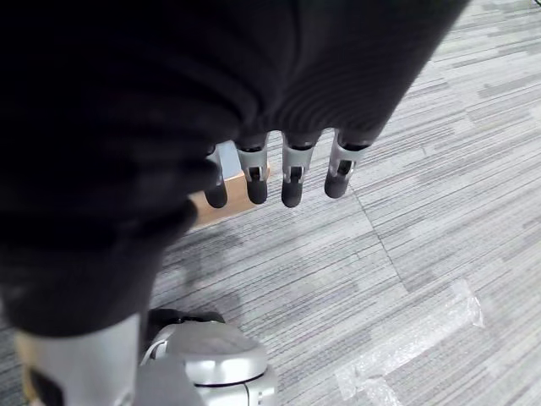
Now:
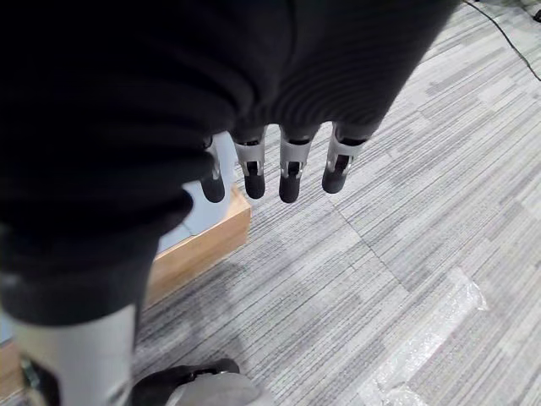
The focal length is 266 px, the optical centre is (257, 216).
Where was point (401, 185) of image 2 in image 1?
[427, 185]
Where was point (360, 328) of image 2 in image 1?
[351, 315]
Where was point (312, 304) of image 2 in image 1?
[309, 281]
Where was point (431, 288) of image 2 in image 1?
[431, 293]
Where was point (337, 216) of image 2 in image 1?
[354, 201]
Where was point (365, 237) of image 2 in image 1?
[377, 228]
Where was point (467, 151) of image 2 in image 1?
[504, 165]
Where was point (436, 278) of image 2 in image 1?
[439, 285]
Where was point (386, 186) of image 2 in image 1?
[411, 182]
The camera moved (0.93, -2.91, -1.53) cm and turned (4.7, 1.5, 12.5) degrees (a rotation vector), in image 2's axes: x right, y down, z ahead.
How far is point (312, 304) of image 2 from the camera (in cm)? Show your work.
In image 1: (309, 281)
Lens distortion: small
With the camera's turn undone = (309, 281) rotated by (-4.7, -1.5, -12.5) degrees = (318, 292)
Shift in y = 292 - 304 = -12 px
Pixels from centre = 292 - 216 = 76 px
Depth = (focal length · move down - pixels from centre · move ahead) / shift = (266 · (-2.91) - 76 · (-1.53)) / (-12) = (-774.06 - (-116.28)) / (-12) = -657.78 / (-12) = 54.8 cm
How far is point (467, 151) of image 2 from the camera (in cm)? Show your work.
In image 1: (504, 165)
Lens distortion: small
With the camera's turn undone = (504, 165) rotated by (-4.7, -1.5, -12.5) degrees = (473, 139)
Shift in y = 139 - 151 = -12 px
Pixels from centre = 139 - 216 = -77 px
Depth = (focal length · move down - pixels from centre · move ahead) / shift = (266 · (-2.91) - (-77) · (-1.53)) / (-12) = (-774.06 - 117.81) / (-12) = -891.87 / (-12) = 74.3 cm
